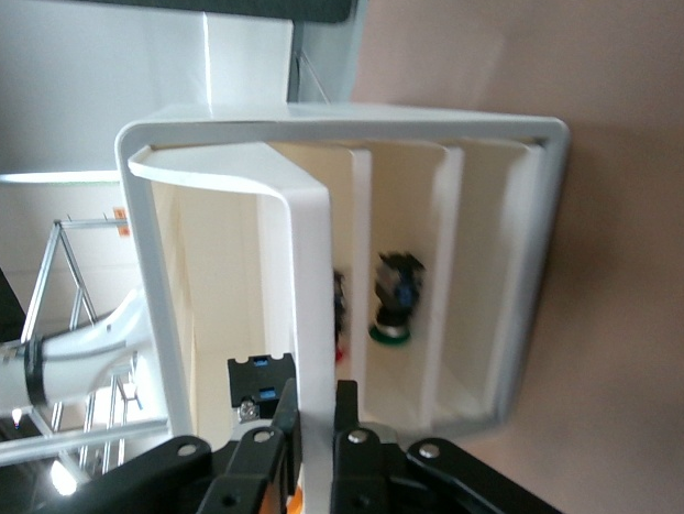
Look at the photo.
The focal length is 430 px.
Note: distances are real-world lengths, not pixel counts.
- How far is the point at (650, 334) located from the point at (565, 95)?
- 17.4cm
- How far is the point at (183, 371) located from the point at (210, 184)?
- 18.1cm
- How far is the point at (492, 387) located from the point at (162, 360)?
- 28.3cm
